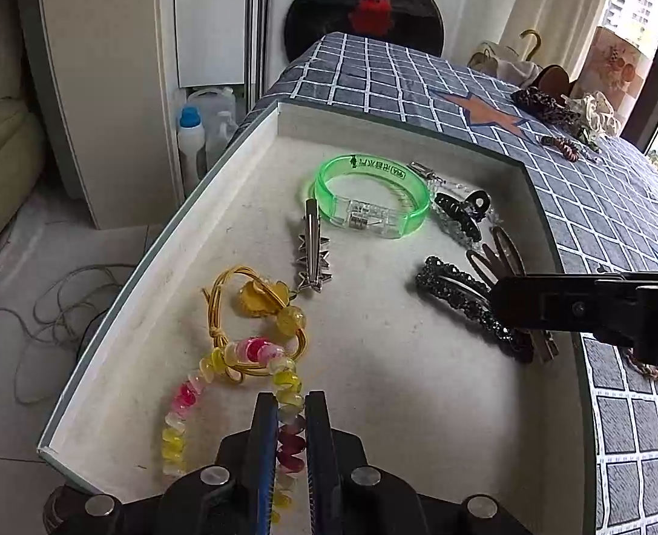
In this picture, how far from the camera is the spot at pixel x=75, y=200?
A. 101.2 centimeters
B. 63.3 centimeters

A.

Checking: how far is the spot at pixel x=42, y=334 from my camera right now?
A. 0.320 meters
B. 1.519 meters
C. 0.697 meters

C.

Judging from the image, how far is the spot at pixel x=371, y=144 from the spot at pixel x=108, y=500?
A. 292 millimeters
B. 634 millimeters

A.

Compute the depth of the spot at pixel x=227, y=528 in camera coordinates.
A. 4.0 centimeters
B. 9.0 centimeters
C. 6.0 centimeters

C.

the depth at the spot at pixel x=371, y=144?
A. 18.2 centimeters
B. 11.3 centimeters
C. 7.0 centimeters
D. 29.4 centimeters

D.

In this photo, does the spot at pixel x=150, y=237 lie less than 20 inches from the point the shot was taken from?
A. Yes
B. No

B.

